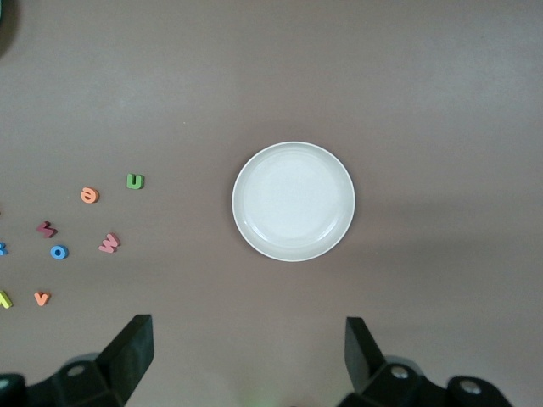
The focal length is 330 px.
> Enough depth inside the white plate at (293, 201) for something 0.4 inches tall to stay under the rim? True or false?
true
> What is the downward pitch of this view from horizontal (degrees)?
around 78°
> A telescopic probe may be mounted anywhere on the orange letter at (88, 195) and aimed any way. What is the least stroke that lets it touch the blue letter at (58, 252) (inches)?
around 3.6 inches
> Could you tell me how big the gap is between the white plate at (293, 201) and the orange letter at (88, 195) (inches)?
around 9.0 inches
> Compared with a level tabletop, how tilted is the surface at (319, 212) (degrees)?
around 2°
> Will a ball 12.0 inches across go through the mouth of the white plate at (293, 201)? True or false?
false
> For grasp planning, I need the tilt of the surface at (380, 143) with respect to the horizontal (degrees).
around 0°
